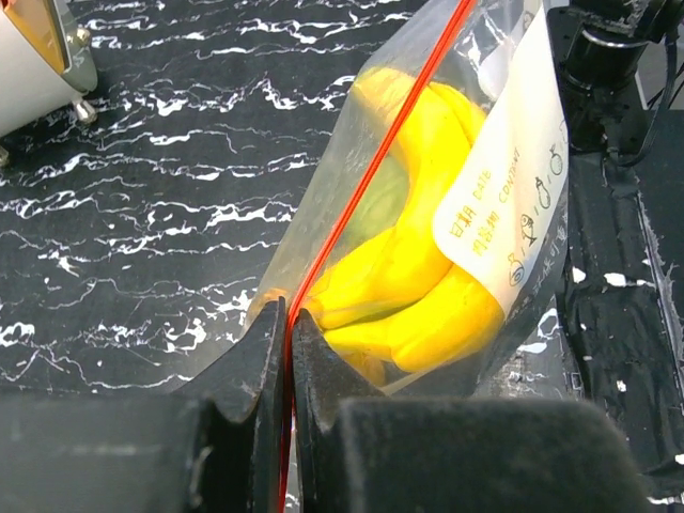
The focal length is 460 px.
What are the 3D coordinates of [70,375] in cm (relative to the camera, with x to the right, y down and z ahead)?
(-26.4, 11.6, 42.1)

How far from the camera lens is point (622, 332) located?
1.292 feet

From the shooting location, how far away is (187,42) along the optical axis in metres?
0.609

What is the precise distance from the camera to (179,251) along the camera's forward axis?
1.535ft

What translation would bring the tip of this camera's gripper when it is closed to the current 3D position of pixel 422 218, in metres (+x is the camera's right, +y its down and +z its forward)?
(0.047, -0.034, 0.026)

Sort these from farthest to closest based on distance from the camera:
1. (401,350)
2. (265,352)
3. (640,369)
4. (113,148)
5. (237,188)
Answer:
(113,148), (237,188), (640,369), (401,350), (265,352)

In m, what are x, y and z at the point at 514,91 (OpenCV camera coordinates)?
(0.067, -0.065, 0.188)

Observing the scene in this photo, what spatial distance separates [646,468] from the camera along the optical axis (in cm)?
35.2

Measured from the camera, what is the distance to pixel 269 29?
0.600m

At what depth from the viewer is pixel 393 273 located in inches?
6.75

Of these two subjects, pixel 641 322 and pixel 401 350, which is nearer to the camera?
pixel 401 350

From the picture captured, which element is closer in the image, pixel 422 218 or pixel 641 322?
pixel 422 218

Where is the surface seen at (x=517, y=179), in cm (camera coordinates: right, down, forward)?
(6.6, -3.0, 18.4)

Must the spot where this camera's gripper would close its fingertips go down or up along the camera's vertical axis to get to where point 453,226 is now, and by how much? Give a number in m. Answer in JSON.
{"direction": "up", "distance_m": 0.031}

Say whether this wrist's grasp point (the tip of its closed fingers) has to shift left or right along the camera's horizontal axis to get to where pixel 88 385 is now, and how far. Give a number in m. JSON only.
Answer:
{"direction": "left", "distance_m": 0.224}

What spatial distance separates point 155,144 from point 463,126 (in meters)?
0.448

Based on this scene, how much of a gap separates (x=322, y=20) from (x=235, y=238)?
1.060 ft

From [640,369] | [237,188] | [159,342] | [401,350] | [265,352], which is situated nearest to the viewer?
[265,352]

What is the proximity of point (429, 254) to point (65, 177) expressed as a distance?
1.714 feet

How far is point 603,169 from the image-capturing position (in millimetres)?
459

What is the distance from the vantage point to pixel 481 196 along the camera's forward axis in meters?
0.176

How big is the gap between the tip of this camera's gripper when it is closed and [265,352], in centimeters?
4.6

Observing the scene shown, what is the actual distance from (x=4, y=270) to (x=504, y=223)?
53.6cm

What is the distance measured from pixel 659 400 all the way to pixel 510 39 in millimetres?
315

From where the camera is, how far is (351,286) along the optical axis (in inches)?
6.80

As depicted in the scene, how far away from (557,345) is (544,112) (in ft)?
0.839

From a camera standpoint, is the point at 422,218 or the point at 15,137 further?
the point at 15,137
